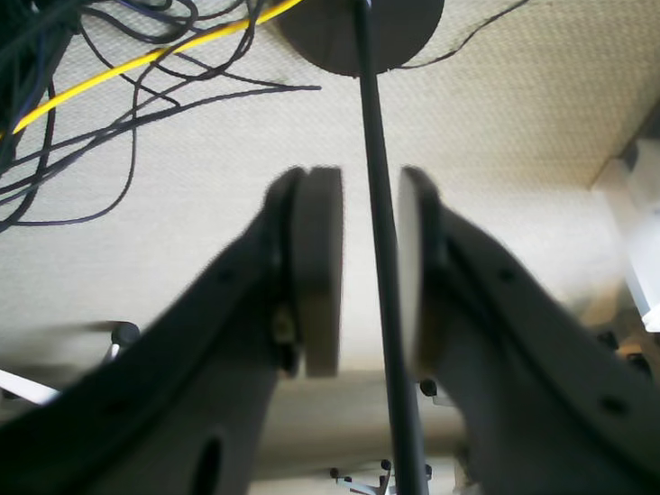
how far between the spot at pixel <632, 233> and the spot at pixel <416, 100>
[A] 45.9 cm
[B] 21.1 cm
A

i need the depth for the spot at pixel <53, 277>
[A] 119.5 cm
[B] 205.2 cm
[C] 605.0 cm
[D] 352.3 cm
A

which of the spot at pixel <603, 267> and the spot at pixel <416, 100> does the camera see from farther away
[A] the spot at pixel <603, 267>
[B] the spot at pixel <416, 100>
A

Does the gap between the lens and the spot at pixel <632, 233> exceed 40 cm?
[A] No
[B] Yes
B

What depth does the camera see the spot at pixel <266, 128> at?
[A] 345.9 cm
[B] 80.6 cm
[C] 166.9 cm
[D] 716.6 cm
B

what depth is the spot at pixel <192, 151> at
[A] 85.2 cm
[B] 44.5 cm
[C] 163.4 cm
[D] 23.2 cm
A

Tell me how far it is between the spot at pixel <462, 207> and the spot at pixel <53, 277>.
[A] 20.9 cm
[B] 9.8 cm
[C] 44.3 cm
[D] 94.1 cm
D

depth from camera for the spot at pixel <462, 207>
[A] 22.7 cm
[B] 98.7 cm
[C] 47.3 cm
B

